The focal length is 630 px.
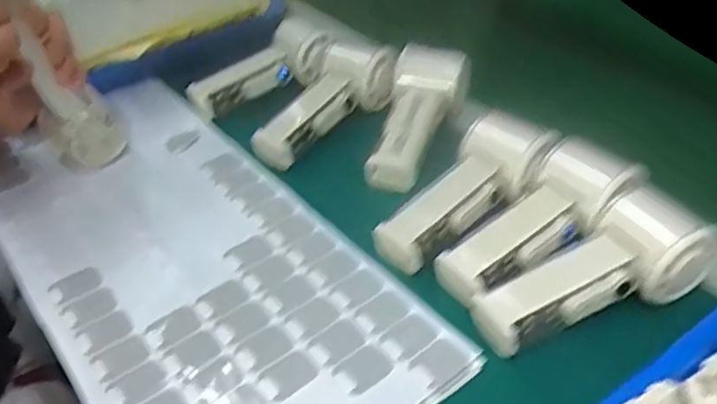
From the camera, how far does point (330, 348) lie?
0.397 metres

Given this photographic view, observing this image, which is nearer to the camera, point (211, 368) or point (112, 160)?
point (211, 368)

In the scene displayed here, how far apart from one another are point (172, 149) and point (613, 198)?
0.357 meters

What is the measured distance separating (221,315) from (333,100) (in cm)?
22.4

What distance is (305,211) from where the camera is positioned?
50.0 centimetres

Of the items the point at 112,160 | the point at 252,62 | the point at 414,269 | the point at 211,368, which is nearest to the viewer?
the point at 211,368

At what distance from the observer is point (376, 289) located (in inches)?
16.86

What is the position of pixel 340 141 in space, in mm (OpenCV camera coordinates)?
(-15, -54, 559)

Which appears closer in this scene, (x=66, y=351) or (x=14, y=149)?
(x=66, y=351)

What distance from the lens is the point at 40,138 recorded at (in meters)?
0.606

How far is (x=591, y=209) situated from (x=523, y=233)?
4.7 cm

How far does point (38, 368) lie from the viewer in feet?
2.362

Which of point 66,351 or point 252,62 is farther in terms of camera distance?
point 252,62

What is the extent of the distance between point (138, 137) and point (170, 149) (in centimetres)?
3.4

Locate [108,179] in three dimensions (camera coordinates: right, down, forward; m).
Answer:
(-0.216, -0.019, 0.548)

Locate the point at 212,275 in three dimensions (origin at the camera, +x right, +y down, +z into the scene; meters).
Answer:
(-0.103, 0.052, 0.447)

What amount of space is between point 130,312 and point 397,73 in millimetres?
299

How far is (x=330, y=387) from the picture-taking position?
376mm

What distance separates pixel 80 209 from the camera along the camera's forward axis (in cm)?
54.7

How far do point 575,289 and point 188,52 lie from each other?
43.1 centimetres

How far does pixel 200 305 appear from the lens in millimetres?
427

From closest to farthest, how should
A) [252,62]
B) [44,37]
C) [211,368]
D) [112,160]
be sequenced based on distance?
[211,368]
[44,37]
[112,160]
[252,62]

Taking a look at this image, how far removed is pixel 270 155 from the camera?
1.720 ft
